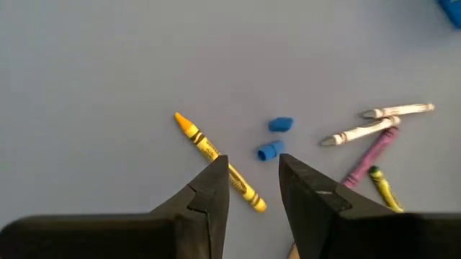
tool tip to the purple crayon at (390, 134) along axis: 11 centimetres.
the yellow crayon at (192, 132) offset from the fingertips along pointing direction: 5 centimetres.
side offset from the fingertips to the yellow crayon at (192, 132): Left 4 centimetres.
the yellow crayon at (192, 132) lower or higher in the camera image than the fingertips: Higher.
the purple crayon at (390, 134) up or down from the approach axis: Down.
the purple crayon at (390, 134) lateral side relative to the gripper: Right.
